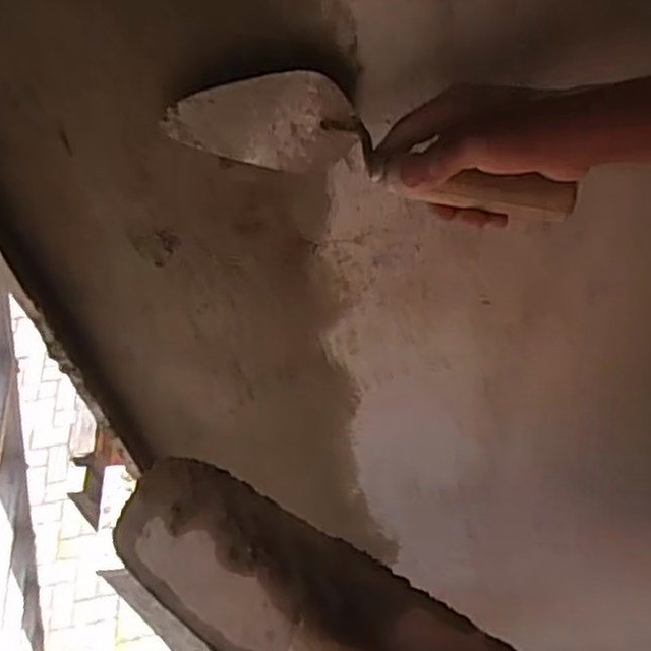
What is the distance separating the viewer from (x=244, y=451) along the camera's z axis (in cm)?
93.5

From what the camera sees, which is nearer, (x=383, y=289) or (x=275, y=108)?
(x=275, y=108)

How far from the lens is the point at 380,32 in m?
0.49

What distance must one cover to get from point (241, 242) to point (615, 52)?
12.80 inches

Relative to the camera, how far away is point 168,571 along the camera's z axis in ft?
1.66

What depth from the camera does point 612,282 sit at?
70.5 cm

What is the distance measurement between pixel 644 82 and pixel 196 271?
0.39m

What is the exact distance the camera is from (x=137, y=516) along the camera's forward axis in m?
0.52

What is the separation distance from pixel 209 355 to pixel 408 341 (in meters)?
0.21

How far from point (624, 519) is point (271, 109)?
2.867ft

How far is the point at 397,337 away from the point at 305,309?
0.328ft

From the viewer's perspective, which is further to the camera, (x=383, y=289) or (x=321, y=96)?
(x=383, y=289)

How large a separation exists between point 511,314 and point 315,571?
0.36 metres

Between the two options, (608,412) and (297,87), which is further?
(608,412)

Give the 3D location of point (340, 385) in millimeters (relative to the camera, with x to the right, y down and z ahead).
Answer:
(16, 66, 834)

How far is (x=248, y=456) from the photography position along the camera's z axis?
0.95 m

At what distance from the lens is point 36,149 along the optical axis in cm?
55.4

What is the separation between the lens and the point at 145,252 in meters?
0.65

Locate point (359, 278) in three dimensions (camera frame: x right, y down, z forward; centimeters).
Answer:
(3.1, -4.3, 68.5)

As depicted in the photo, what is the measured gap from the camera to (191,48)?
509 mm

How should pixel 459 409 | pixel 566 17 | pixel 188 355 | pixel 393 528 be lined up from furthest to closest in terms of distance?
pixel 393 528
pixel 459 409
pixel 188 355
pixel 566 17

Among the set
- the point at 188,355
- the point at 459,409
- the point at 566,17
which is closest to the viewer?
the point at 566,17

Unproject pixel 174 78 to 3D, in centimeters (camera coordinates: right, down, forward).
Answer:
(-10.7, -17.5, 52.7)
